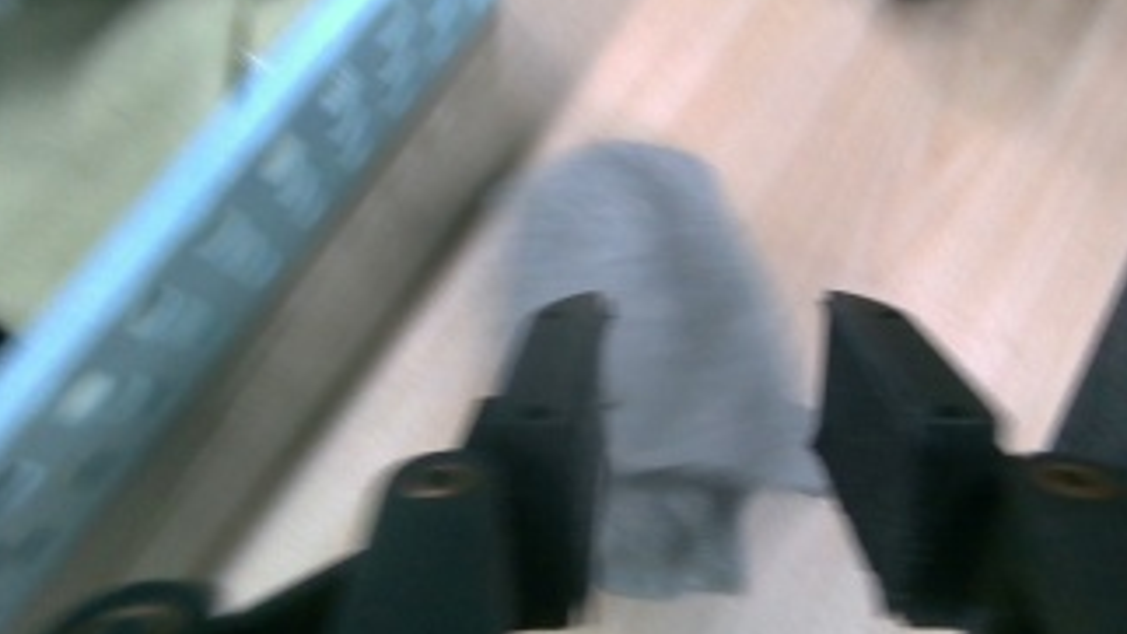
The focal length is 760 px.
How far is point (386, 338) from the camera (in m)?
0.173
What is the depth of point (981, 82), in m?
0.226
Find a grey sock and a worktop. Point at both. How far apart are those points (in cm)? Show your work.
Grey sock: pixel (670, 309), depth ≈ 17.8 cm
Worktop: pixel (953, 152), depth ≈ 22.1 cm
Offset in the image plane ≈ 9.6 cm
Depth offset = 22.1 − 17.8 = 4.3 cm
Straight-line distance = √(offset in the image plane² + depth offset²) = √(9.6² + 4.3²) = 10.5 cm
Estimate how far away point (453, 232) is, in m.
0.180
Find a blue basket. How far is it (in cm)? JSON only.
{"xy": [229, 257], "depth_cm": 12.5}
